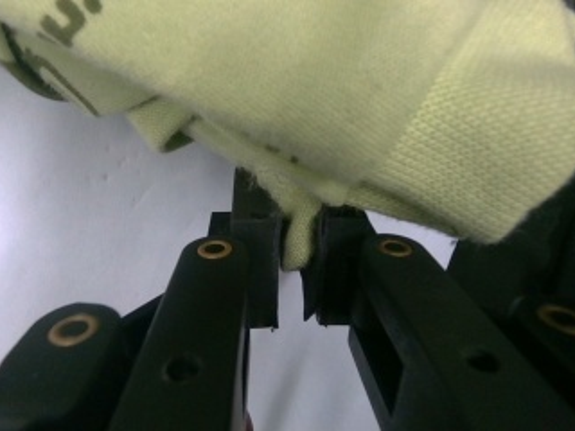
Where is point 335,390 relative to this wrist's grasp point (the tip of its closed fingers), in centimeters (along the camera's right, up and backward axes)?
(1.7, -5.8, -1.3)

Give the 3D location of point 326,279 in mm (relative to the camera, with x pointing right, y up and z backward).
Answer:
(9, -14, -89)

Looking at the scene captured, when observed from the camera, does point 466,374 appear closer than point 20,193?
Yes

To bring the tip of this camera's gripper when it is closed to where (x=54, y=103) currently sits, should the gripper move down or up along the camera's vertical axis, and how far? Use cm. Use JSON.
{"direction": "up", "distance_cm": 2.5}

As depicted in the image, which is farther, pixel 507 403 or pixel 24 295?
pixel 24 295

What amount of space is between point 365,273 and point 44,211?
0.085 m

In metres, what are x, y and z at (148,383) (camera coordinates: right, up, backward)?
(-0.018, -0.021, -0.048)

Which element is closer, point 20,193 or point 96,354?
point 96,354

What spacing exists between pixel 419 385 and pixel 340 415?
0.076 metres

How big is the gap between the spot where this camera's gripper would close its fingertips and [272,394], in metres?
0.059

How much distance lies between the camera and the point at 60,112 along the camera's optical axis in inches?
3.83

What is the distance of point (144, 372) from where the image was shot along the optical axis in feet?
0.163

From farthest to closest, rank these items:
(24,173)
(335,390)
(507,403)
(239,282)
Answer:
1. (335,390)
2. (24,173)
3. (239,282)
4. (507,403)

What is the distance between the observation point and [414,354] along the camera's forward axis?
0.190 feet

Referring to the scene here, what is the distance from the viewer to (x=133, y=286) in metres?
0.107

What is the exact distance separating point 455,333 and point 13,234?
0.353 feet

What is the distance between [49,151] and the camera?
9.8 centimetres

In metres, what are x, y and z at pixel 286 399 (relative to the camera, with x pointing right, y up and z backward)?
(0.000, -0.056, -0.118)

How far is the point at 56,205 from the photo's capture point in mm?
100

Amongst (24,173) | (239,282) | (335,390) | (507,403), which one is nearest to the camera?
(507,403)

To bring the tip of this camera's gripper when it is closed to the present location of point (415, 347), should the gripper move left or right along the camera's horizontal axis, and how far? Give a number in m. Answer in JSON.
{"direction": "right", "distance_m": 0.021}

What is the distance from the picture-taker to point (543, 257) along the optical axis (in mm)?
171

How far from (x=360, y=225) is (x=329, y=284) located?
0.015 m

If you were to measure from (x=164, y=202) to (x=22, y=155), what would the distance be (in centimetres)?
3.9

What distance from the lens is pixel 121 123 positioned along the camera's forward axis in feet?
0.326

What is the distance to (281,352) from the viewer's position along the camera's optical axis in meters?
0.116
